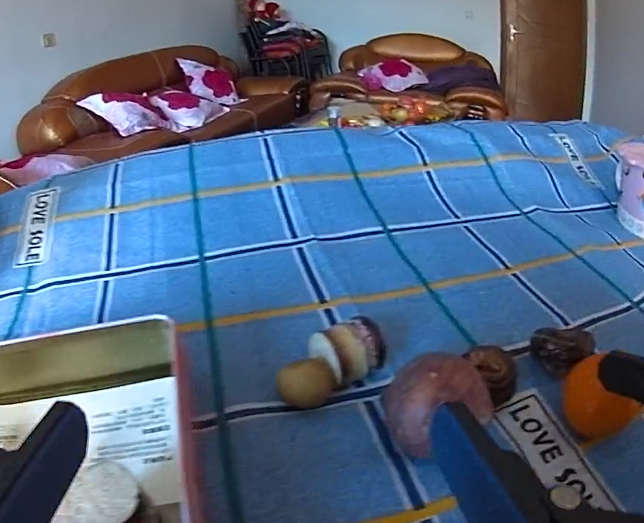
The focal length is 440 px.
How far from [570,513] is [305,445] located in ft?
0.508

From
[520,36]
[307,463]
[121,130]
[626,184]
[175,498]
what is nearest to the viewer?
[175,498]

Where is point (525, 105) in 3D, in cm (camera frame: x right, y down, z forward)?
(205.7, -153.9, 383.2)

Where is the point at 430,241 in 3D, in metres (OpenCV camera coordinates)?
(0.092, -0.017, 0.366)

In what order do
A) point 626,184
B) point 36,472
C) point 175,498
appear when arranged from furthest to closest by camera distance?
point 626,184 → point 175,498 → point 36,472

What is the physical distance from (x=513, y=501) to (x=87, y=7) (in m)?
3.240

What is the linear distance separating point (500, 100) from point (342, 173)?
10.738 feet

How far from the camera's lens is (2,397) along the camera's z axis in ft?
0.678

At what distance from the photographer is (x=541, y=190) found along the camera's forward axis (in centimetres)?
44.7

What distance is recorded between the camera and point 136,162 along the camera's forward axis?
16.27 inches

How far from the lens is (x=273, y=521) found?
164mm

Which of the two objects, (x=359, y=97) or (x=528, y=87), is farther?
(x=528, y=87)

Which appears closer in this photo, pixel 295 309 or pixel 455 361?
pixel 455 361

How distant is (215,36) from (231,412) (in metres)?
4.197

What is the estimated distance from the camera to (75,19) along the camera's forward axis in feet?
7.273

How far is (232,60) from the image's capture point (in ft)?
12.081

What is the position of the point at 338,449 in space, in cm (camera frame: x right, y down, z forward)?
(1.0, 9.0, 19.8)

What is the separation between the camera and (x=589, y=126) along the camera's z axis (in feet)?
1.795

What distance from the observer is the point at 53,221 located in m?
0.356

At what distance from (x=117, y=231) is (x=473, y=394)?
12.37 inches

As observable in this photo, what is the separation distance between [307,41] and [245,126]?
1641mm

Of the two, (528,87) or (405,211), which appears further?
(528,87)

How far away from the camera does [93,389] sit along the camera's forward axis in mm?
222
